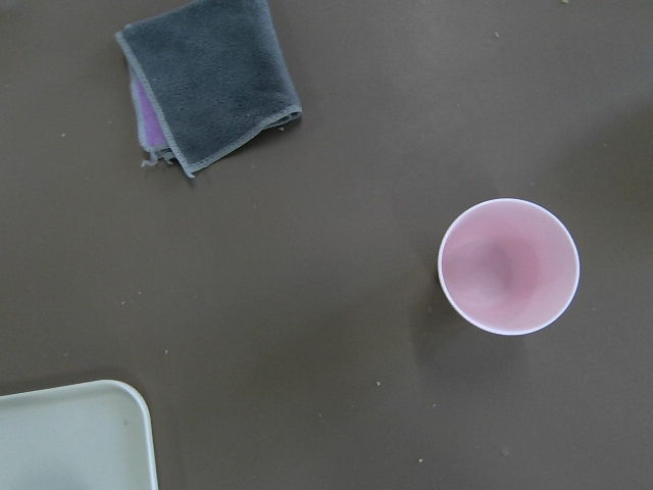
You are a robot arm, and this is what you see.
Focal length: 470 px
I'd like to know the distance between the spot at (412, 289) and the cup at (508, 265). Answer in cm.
approx 7.1 centimeters
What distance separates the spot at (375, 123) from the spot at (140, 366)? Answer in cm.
About 26.4 centimeters.
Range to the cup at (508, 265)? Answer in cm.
I'd say 34.2 centimeters.
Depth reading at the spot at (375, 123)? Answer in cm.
Roughly 36.6 centimeters from the viewpoint.
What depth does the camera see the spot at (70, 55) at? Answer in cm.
Around 40.2 centimeters.
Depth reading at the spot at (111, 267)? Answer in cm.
It's 37.9 centimeters away.
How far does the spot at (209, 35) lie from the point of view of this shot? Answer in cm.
Looks like 37.7 centimeters.
